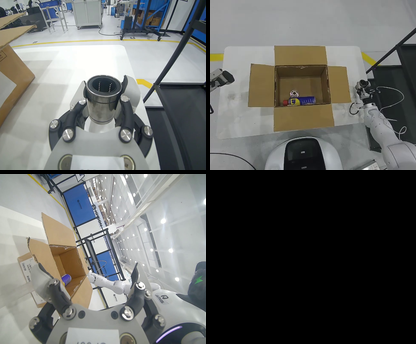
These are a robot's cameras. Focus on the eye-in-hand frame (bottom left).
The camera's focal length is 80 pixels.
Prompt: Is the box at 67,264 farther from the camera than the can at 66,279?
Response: yes

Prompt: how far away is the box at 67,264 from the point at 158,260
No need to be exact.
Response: Roughly 5.8 m in a straight line.

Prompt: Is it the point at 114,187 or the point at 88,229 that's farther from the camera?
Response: The point at 114,187 is the farther one.

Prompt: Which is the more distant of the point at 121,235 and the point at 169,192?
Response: It would be the point at 121,235.

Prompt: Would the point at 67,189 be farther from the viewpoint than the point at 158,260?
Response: no

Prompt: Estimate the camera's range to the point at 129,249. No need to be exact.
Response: Roughly 6.4 m from the viewpoint.

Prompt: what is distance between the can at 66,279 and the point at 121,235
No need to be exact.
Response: I get 6.5 m.

